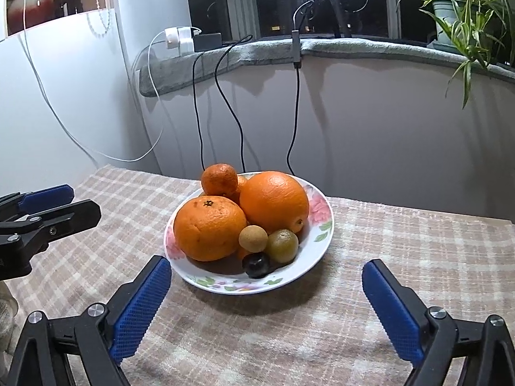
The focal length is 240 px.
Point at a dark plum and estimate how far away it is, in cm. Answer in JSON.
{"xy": [257, 265], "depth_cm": 20.1}
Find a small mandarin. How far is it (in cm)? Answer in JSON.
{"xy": [220, 179], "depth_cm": 24.9}
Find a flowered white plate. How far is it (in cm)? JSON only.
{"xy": [315, 235], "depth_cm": 23.4}
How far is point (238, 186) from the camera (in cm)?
26.8
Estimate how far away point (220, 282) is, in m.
0.20
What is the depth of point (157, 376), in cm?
14.3
